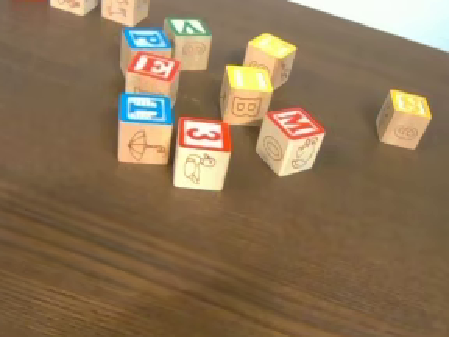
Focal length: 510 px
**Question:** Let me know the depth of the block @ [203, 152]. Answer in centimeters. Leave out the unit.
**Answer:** 29.0

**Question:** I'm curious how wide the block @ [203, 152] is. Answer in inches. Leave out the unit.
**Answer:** 1.2

